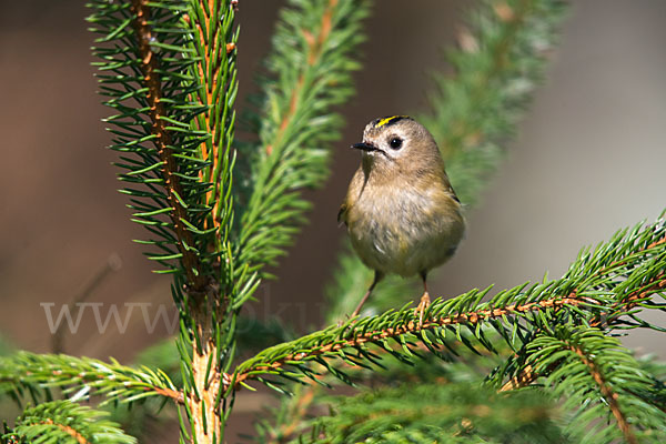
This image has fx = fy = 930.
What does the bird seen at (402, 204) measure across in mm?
~50 mm
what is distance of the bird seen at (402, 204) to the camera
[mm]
~383 mm
